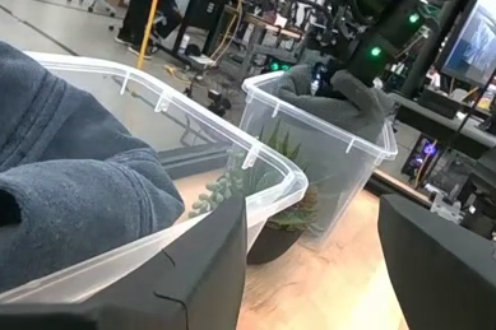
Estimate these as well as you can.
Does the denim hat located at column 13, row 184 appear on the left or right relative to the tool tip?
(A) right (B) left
B

